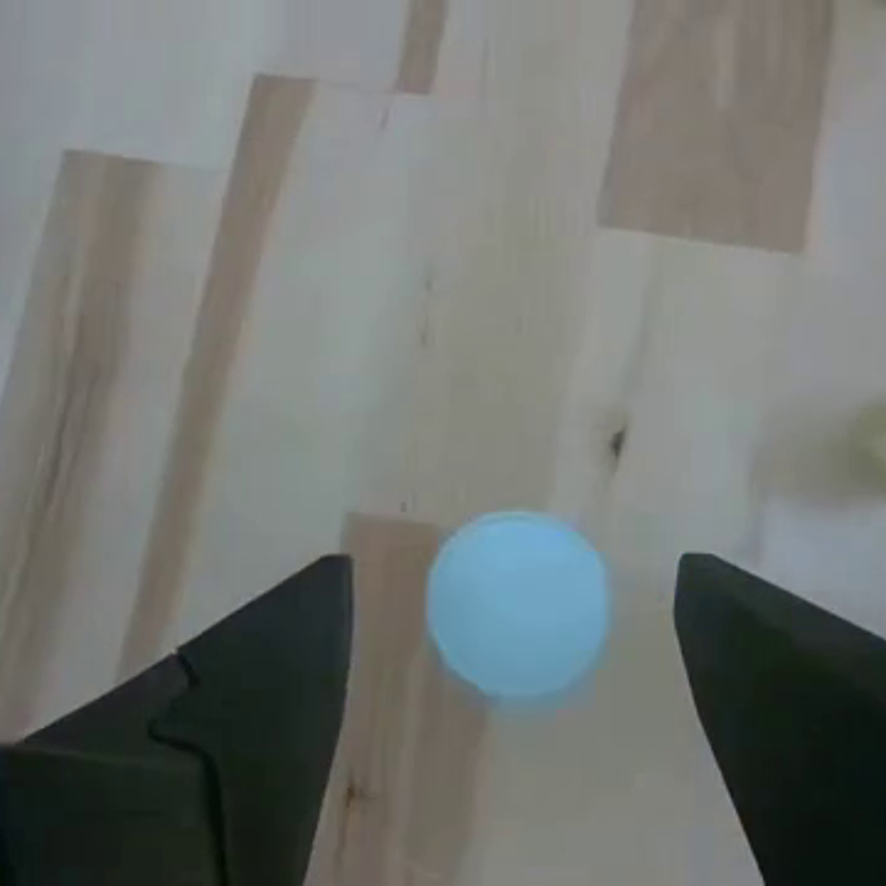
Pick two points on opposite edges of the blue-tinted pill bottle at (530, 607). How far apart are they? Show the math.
Physical size ≈ 2.6 cm
Endpoints: (427, 607), (611, 607)
Size in pixels = 611 − 427 = 184 px
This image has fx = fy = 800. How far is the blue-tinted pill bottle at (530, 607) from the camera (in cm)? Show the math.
Depth = focal length × physical size ÷ size in pixels = 800 × 2.6 ÷ 184 = 11.3 cm
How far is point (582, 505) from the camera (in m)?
0.177
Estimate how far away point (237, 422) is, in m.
0.186
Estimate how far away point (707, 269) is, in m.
0.182
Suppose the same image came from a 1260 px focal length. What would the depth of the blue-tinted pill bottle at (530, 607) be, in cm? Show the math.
Depth = focal length × physical size ÷ size in pixels = 1260 × 2.6 ÷ 184 = 17.8 cm
